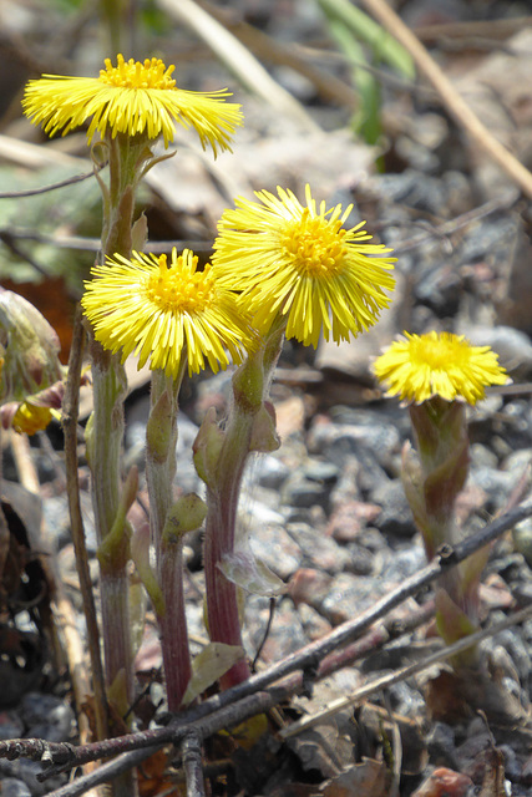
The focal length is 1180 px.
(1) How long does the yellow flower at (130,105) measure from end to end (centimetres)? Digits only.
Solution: 3.0
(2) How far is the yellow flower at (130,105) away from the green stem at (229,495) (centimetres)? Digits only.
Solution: 5.9
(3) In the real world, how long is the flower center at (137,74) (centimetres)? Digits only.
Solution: 1.1
